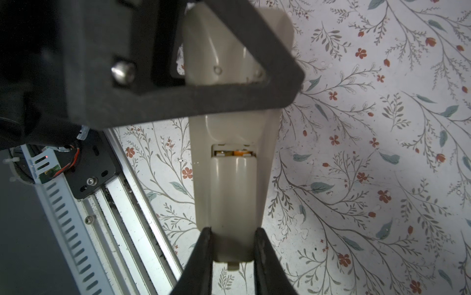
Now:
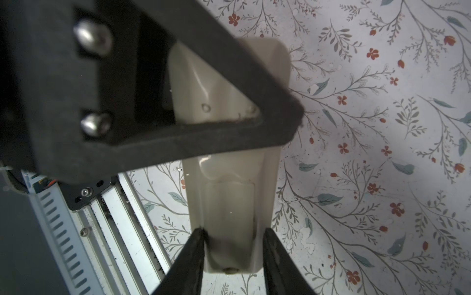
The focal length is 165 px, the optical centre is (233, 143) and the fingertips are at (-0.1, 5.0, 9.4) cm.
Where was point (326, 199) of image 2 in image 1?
[319, 187]
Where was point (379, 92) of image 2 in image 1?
[367, 88]
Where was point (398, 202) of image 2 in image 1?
[385, 189]
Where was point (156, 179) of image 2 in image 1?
[158, 169]
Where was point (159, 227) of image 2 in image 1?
[161, 215]
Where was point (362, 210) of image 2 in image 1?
[352, 197]
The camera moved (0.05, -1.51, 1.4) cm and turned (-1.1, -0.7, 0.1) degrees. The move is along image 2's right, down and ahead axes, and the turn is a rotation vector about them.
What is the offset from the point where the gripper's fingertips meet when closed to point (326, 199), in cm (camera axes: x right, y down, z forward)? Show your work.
Match in image 1: (319, 187)
Lens distortion: small
Without the rotation = (319, 187) rotated by (1.1, 0.7, -0.1) degrees = (321, 184)
Shift in y = 184 - 199 = -15 px
Pixels from centre = 184 - 143 = 41 px
Depth = (focal length * move down - pixels from centre * move ahead) / shift = (165 * (-1.51) - 41 * 1.4) / (-15) = (-249.15 - 57.4) / (-15) = -306.55 / (-15) = 20.4 cm
Right of the camera ≈ 11.5 cm
Down from the camera ≈ 6.4 cm
From the fingertips = (right, down, depth) - fingertips = (11.5, 6.4, 20.4) - (-0.1, 5.0, 9.4) = (11.6, 1.4, 11.0) cm
Is that point where the fingertips would close? no
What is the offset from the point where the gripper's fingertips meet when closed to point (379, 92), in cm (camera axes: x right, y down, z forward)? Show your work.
Match in image 1: (367, 88)
Lens distortion: small
Without the rotation = (367, 88) rotated by (1.1, 0.7, -0.1) degrees = (371, 84)
Shift in x = 371 - 379 = -8 px, too small to triangulate
Depth by eye ≈ 22.7 cm
Right of the camera ≈ 20.2 cm
Down from the camera ≈ -6.6 cm
From the fingertips = (right, down, depth) - fingertips = (20.2, -6.6, 22.7) - (-0.1, 5.0, 9.4) = (20.3, -11.6, 13.3) cm
Is that point where the fingertips would close? no
